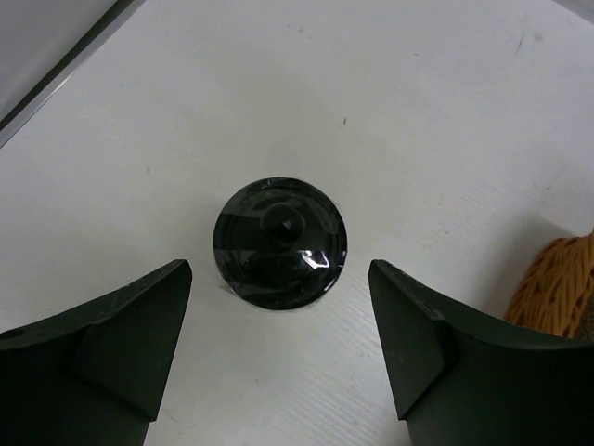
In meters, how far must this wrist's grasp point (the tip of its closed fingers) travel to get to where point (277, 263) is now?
0.010

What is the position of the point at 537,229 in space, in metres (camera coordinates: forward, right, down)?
(0.289, 0.200, 0.001)

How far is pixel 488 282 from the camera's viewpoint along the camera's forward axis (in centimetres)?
27.8

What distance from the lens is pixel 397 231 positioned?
0.925 feet

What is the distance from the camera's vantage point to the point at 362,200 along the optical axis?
0.938 ft

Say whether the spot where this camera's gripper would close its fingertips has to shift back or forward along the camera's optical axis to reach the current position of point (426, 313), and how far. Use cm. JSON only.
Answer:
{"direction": "back", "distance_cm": 6.2}

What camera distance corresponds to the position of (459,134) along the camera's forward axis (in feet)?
0.993

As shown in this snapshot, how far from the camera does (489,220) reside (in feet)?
0.946

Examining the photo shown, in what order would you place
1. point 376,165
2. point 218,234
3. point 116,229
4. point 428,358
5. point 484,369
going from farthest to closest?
point 376,165
point 116,229
point 218,234
point 428,358
point 484,369

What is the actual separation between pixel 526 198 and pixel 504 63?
12.5 centimetres

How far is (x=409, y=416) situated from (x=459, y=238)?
21.5 centimetres

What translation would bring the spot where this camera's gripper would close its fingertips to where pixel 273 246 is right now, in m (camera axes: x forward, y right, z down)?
(0.010, -0.003, -0.008)

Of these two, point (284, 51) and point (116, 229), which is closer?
point (116, 229)

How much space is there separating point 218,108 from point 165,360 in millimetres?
225

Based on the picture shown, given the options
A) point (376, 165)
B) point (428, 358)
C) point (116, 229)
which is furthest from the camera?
point (376, 165)

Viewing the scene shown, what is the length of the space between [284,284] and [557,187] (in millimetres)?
270

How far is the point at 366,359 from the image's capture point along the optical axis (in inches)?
10.27

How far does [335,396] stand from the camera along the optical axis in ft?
0.834

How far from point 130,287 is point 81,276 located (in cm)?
18.4

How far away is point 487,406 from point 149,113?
30.0 cm

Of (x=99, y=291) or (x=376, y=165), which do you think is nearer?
(x=99, y=291)

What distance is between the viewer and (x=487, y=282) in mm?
278

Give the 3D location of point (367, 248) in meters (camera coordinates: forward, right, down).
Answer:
(0.278, 0.059, 0.016)

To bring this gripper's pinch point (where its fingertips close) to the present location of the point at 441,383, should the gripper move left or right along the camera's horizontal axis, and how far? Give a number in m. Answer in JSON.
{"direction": "right", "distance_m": 0.037}

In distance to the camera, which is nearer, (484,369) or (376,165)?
(484,369)

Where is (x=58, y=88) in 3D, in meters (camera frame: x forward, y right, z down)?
(0.294, -0.190, -0.114)

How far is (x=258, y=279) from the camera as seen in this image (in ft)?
0.523
